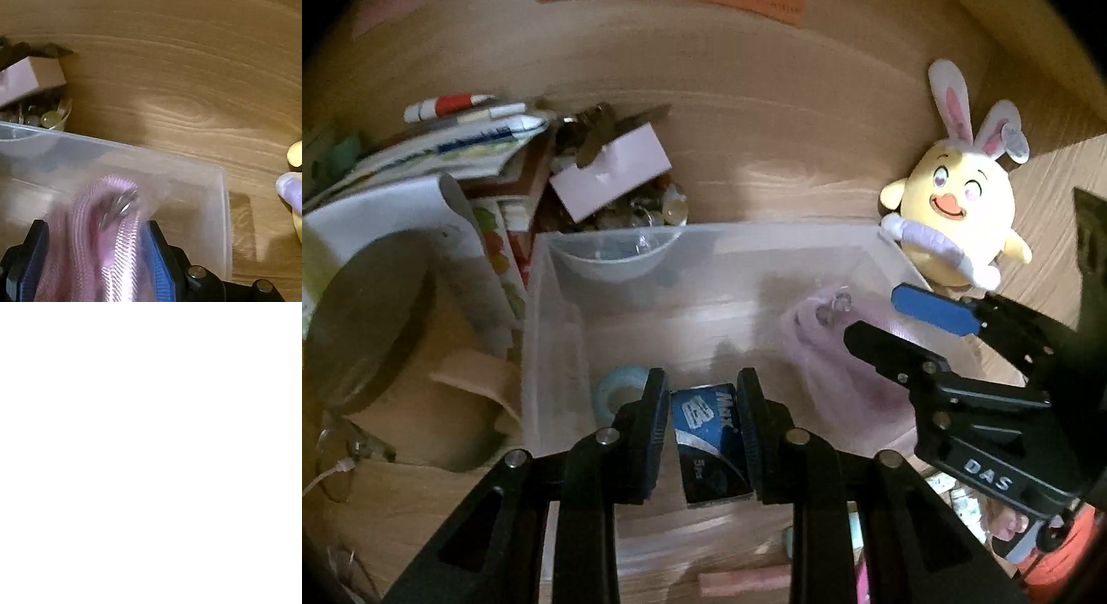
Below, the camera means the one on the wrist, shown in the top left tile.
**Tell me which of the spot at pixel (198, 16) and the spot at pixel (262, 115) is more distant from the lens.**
Farther: the spot at pixel (262, 115)

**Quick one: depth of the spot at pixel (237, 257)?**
The spot at pixel (237, 257) sits about 20 cm away.

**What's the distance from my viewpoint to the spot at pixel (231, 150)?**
Its depth is about 30 cm.

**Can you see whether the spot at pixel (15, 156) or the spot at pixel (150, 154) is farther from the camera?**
The spot at pixel (15, 156) is the farther one.

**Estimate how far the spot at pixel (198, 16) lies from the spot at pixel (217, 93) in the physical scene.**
They're about 9 cm apart.

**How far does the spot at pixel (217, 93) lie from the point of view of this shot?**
26 cm.

